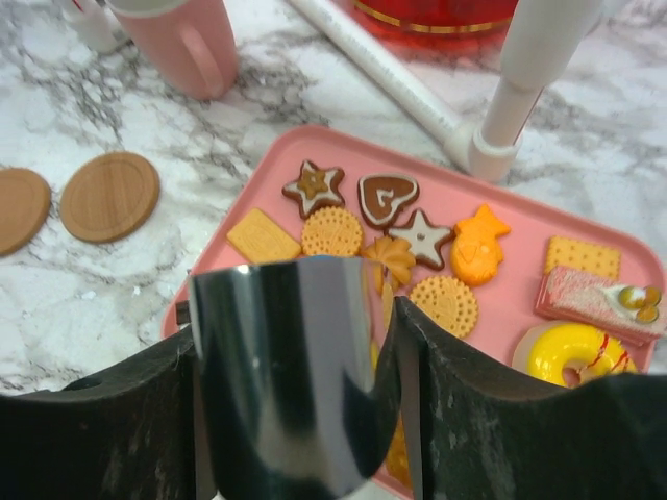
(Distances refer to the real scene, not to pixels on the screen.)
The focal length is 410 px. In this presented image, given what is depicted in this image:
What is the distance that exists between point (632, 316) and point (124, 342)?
0.35m

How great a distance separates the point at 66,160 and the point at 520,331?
0.42 meters

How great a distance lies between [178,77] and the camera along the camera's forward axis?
0.35 m

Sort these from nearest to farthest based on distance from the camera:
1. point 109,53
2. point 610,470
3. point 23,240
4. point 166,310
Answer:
point 610,470
point 166,310
point 23,240
point 109,53

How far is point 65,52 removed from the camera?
0.44 meters

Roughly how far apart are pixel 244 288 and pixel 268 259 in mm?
227

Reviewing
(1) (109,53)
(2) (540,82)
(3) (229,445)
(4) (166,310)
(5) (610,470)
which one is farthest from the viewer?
(1) (109,53)

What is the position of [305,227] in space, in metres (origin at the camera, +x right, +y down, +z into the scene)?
(-0.024, -0.019, 0.314)

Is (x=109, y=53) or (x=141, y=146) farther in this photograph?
(x=109, y=53)

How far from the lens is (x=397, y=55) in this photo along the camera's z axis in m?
0.38

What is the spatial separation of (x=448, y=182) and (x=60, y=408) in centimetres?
30.6

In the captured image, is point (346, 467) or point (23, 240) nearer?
point (346, 467)

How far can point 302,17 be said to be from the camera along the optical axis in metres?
0.41

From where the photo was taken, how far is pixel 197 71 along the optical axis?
0.34 metres

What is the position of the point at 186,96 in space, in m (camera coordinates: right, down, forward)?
(-0.147, -0.153, 0.395)

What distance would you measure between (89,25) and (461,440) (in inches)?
19.07

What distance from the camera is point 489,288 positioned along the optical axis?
28.9 cm

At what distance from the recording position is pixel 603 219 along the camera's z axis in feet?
0.99

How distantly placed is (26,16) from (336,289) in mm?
594

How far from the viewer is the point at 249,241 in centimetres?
31.8

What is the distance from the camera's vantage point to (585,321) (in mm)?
250

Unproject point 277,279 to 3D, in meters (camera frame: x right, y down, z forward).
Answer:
(-0.013, 0.006, 0.087)

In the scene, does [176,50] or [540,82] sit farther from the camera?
[176,50]
